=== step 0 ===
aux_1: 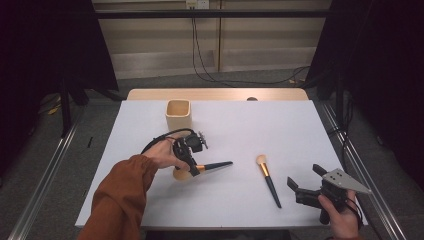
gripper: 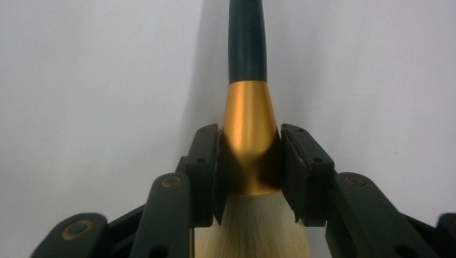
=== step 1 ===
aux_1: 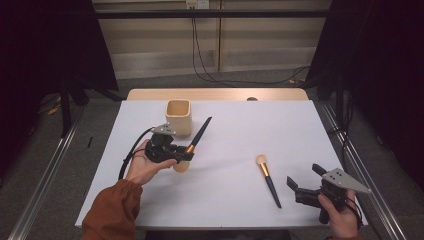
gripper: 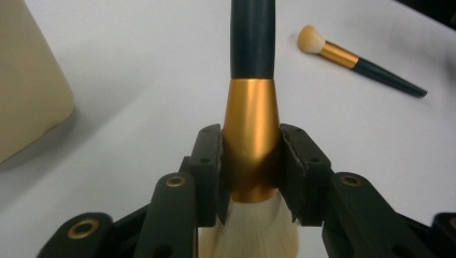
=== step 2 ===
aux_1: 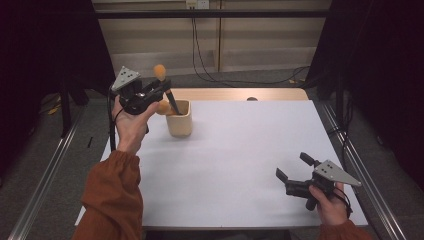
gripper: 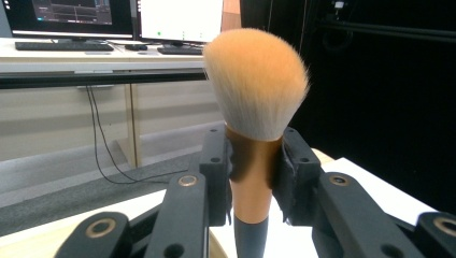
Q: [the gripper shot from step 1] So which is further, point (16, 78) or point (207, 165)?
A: point (16, 78)
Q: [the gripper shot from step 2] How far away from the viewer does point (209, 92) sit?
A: 167.4 centimeters
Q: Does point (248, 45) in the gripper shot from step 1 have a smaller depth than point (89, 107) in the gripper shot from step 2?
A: yep
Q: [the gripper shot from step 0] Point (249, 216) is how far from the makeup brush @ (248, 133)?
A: 2.8 centimeters
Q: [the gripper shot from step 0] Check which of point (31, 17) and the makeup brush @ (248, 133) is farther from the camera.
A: point (31, 17)
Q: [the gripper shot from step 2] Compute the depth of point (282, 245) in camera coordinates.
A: 37.5 centimeters
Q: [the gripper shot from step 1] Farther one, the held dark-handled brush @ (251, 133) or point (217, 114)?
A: point (217, 114)
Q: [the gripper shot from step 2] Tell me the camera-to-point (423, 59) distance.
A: 92.0 centimeters
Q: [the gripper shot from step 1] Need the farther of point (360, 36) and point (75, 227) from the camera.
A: point (360, 36)
